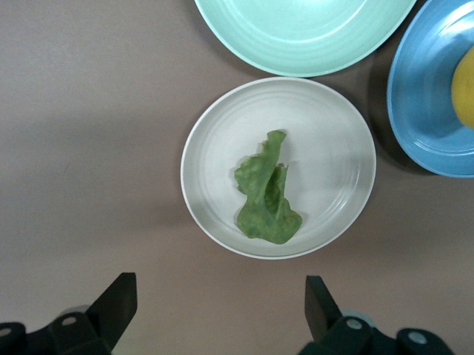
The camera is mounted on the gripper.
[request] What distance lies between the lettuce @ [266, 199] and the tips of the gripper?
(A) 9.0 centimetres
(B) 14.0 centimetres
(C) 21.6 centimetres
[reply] (B) 14.0 centimetres
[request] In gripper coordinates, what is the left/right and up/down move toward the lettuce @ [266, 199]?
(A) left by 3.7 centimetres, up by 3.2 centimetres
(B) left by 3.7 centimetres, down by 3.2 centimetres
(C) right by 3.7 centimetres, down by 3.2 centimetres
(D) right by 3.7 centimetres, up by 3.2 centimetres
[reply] (D) right by 3.7 centimetres, up by 3.2 centimetres
